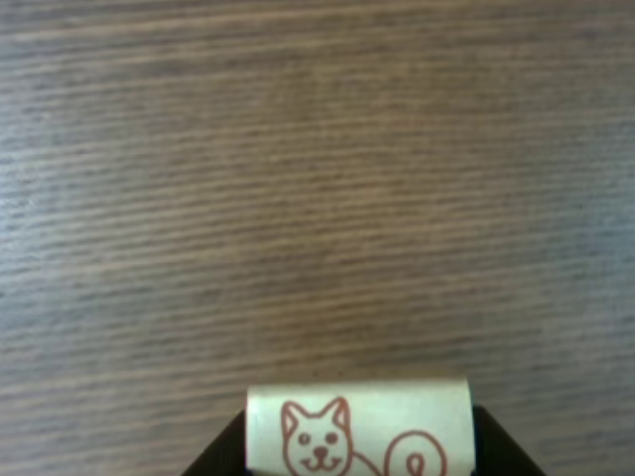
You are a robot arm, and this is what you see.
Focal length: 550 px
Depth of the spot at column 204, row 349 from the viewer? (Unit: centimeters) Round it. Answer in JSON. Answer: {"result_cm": 12}
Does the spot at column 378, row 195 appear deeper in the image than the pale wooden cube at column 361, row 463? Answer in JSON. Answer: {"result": true}
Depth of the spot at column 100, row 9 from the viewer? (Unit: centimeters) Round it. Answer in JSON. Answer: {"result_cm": 12}
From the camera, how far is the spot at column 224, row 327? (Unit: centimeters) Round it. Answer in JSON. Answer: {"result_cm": 12}
